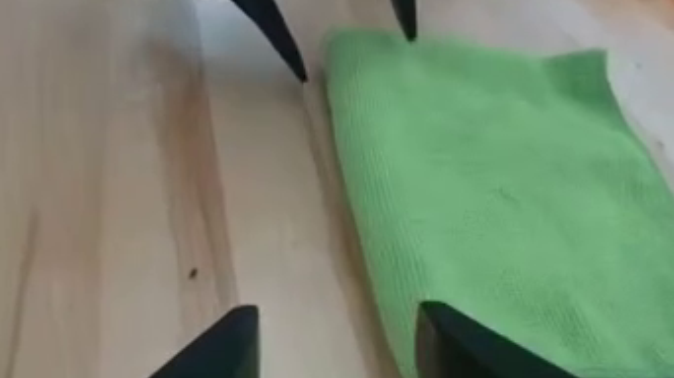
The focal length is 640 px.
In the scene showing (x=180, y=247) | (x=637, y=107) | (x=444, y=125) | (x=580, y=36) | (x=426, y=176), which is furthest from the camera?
(x=580, y=36)

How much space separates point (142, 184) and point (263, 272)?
63 mm

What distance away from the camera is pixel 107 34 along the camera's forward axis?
32.0cm

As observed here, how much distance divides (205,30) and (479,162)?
16.0 cm

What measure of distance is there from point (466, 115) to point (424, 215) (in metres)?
0.089

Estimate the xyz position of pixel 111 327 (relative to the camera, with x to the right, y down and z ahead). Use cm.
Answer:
(-7.3, 4.5, 19.7)

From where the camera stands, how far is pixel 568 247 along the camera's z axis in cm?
27.4

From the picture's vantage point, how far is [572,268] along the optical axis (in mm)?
265

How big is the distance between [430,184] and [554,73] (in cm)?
13.9

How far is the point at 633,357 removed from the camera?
22.7cm

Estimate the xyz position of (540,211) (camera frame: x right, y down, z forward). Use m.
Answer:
(0.088, 0.010, 0.287)

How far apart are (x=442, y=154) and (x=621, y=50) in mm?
205

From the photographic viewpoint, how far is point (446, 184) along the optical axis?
278 mm

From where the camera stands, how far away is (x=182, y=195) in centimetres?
24.8

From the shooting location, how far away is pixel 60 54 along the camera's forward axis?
30.0cm

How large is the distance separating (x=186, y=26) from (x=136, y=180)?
12.5 cm

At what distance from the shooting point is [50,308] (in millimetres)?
197

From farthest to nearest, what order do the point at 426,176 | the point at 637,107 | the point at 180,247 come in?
the point at 637,107 → the point at 426,176 → the point at 180,247

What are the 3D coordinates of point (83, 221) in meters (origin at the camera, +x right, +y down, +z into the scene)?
(-0.094, 0.012, 0.227)

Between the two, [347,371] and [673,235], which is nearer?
[347,371]

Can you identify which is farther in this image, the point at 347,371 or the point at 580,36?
the point at 580,36

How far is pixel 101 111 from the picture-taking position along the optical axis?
274mm

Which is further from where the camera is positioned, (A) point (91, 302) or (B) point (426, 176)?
(B) point (426, 176)
